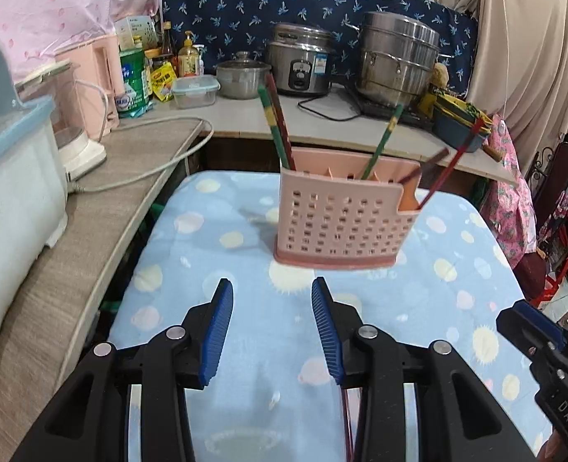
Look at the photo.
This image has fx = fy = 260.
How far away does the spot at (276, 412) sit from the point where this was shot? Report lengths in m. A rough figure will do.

0.21m

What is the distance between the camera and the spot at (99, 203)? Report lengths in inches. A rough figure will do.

12in

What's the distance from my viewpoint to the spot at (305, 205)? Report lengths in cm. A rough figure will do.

28cm

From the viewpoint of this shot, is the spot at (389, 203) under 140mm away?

no

